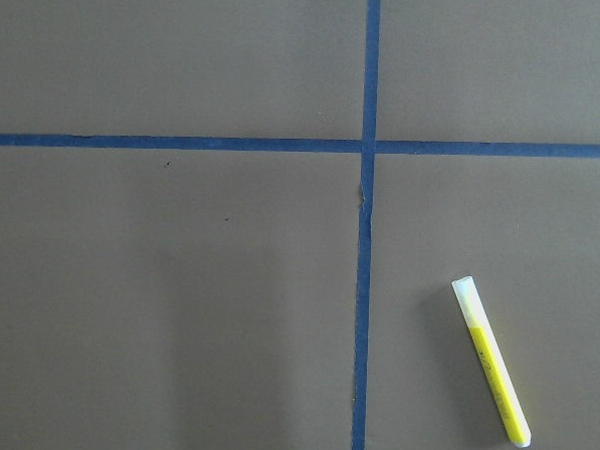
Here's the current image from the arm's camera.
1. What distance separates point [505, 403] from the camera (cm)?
approximately 34.7 centimeters
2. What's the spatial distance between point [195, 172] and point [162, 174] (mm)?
approximately 27 millimeters
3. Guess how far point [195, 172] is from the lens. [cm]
approximately 37.0 centimeters
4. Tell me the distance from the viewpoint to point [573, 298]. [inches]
approximately 13.9 inches
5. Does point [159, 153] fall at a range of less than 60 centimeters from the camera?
yep
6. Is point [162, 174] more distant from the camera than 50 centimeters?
nope
